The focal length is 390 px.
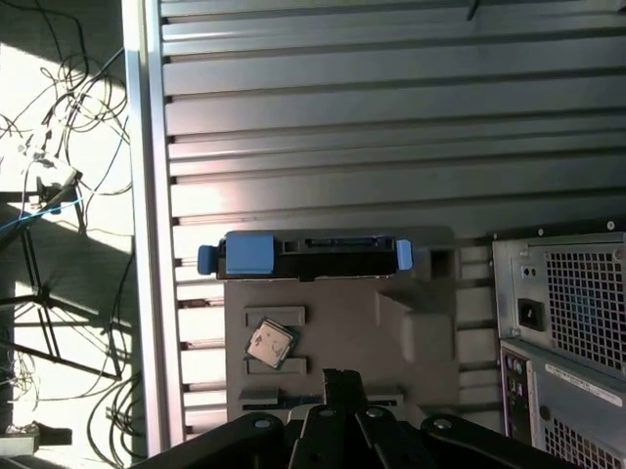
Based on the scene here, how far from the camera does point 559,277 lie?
0.952 ft

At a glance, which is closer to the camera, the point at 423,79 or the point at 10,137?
the point at 423,79

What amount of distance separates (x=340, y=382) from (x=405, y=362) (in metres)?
0.247

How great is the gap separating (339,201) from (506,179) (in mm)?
165

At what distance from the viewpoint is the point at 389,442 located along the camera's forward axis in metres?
0.093

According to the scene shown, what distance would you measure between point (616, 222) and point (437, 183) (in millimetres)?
173

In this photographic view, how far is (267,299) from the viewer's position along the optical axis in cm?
36.1

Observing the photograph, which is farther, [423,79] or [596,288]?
[423,79]

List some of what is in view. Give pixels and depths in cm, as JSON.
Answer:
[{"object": "grey holder", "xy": [421, 337], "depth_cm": 22.6}, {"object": "silver chip", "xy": [271, 344], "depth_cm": 34.9}, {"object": "ribbed worktop", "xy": [342, 117], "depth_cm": 37.7}, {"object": "disk", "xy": [308, 256], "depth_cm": 21.6}, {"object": "computer case", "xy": [567, 294], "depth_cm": 28.3}]

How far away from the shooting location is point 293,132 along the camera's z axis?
377 mm

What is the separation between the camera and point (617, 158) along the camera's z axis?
38.0cm

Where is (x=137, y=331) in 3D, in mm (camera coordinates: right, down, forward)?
(-548, 287, 1200)

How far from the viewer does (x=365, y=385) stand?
1.181 feet

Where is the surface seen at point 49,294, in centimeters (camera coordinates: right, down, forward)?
(-82.5, 17.2, 119.7)

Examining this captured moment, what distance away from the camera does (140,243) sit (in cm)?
37.0

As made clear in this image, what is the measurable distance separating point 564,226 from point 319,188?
0.205 m

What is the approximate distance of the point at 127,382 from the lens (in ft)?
3.924

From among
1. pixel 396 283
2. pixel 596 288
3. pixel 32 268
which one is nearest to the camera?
pixel 596 288
